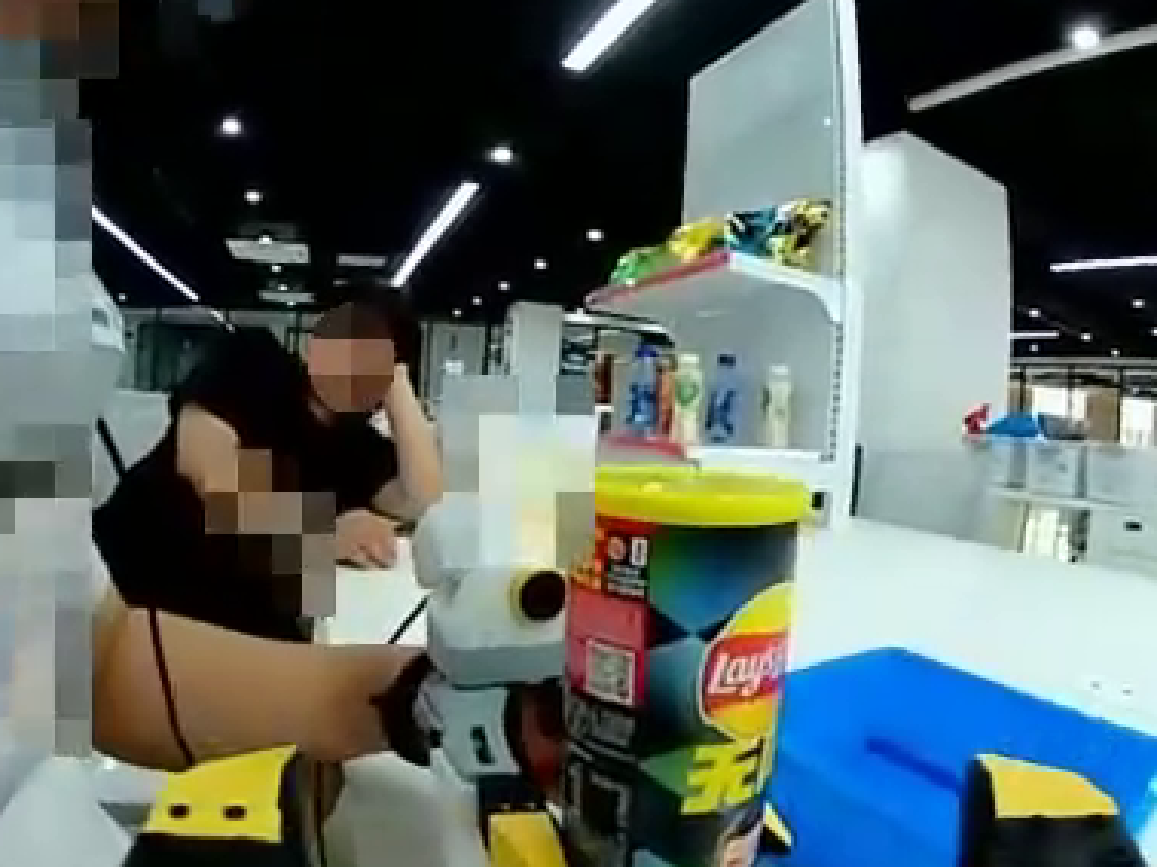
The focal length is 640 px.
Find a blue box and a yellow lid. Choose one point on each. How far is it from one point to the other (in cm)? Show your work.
Blue box: at (880, 731), depth ≈ 39.9 cm
Yellow lid: at (636, 493), depth ≈ 15.4 cm
Difference across the image ≈ 24.6 cm
Depth difference = 39.9 - 15.4 = 24.5 cm
Total distance = √(difference across the image² + depth difference²) = √(24.6² + 24.5²) = 34.7 cm
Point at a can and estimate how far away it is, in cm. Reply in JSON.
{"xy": [679, 605], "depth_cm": 15.2}
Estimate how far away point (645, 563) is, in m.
0.153
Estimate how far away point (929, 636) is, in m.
0.644
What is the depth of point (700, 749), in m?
0.154
